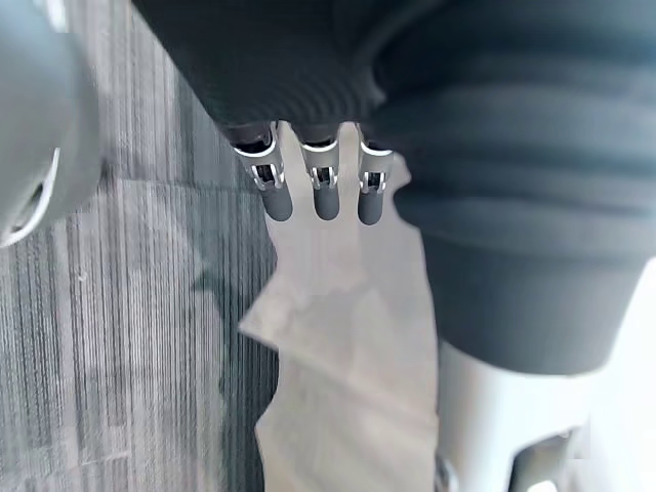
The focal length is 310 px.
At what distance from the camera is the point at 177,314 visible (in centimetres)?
54.3

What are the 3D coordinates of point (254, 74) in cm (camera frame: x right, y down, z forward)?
(-1.7, -3.8, 6.5)

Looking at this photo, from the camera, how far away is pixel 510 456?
0.208ft

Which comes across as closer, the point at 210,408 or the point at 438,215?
the point at 438,215

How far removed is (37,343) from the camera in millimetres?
446

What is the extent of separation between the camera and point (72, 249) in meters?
0.458

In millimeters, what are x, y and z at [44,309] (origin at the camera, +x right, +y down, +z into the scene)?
(-422, 77, 448)

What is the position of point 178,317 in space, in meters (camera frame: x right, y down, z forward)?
(-0.276, 0.108, 0.545)

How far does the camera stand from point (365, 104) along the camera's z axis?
0.212 ft

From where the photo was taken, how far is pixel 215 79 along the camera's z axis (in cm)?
6.8

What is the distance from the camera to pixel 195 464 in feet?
1.914

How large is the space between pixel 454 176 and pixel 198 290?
57.7cm

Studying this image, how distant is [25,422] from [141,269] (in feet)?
0.873

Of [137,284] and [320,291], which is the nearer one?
[320,291]

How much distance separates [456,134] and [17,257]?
0.595 metres

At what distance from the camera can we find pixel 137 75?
1.560ft

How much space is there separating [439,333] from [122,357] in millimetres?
592

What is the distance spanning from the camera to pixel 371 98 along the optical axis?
6.2cm

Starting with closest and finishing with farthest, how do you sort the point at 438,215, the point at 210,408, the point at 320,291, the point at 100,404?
1. the point at 438,215
2. the point at 320,291
3. the point at 100,404
4. the point at 210,408

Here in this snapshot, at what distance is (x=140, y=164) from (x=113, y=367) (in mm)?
328

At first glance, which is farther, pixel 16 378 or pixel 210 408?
pixel 210 408

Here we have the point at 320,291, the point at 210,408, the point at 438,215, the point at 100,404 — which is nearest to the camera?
the point at 438,215

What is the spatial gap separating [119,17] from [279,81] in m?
0.590
